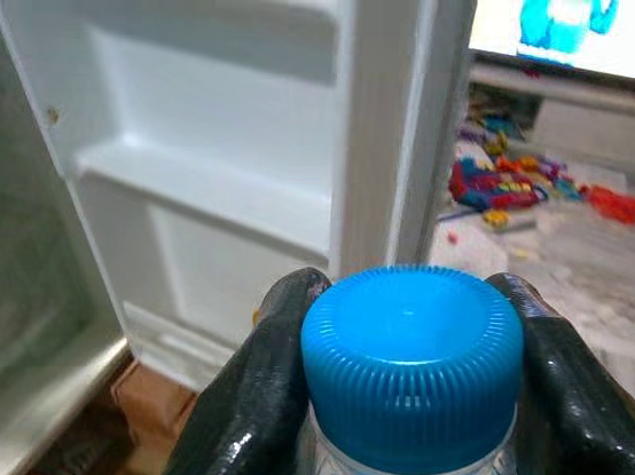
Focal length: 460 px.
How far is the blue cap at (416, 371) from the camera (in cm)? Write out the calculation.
True span ~ 3.1 cm
Edge pixels: (305, 371), (520, 371)
Span in the image = 520 - 305 = 215 px
Depth = focal length * true span / span in the image = 460 * 3.1 / 215 = 6.6 cm
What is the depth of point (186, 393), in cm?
81.1
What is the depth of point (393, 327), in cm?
6.7
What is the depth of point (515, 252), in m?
1.522
